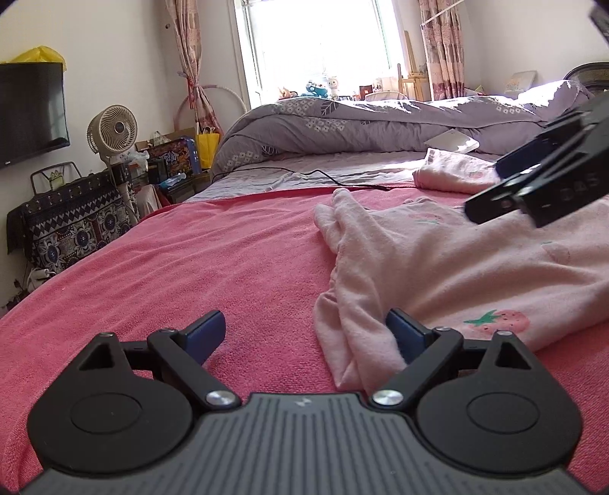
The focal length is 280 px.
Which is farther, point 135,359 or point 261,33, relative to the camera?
point 261,33

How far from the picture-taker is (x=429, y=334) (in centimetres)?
10.3

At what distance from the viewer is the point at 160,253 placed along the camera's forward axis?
30.3cm

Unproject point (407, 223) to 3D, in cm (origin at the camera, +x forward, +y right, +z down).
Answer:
(22.5, 8.4, -2.0)

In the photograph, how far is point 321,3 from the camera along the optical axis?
2315 mm

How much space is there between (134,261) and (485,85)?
285.7 centimetres

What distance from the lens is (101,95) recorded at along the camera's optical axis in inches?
53.49

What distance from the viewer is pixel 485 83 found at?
6.183 feet

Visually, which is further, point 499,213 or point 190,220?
point 190,220

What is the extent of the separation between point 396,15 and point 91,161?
106.63 inches

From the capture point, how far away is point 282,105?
1000 millimetres

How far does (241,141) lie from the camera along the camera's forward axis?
1006mm

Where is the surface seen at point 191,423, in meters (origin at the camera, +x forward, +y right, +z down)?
(0.049, -0.024, 0.037)

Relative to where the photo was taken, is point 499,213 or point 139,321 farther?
point 139,321

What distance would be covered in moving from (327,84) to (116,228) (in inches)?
102.82

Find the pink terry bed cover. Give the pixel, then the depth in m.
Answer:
(190, 259), 0.279 m

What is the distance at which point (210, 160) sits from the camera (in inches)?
86.34

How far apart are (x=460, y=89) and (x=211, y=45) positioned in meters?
2.24
